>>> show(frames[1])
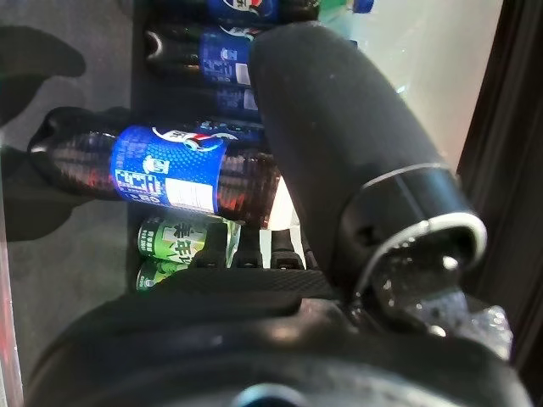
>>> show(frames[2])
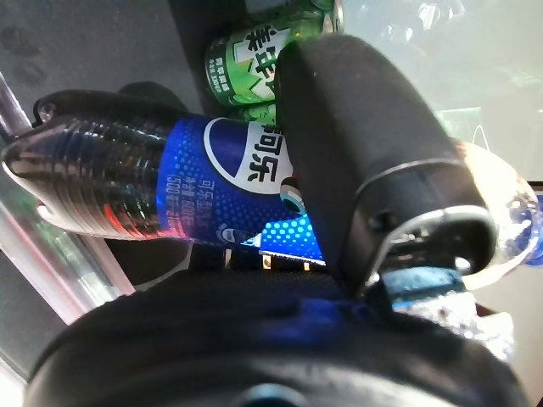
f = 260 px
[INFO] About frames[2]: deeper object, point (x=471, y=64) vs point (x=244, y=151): point (x=471, y=64)
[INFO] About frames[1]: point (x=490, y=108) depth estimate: 31.5 cm
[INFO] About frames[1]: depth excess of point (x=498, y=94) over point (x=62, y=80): 11.6 cm
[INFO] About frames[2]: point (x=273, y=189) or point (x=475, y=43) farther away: point (x=475, y=43)
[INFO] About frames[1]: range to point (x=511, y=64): 28.9 cm
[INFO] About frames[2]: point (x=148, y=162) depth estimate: 8.3 cm
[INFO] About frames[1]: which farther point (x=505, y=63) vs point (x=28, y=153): point (x=505, y=63)
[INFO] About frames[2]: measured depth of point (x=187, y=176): 8.3 cm
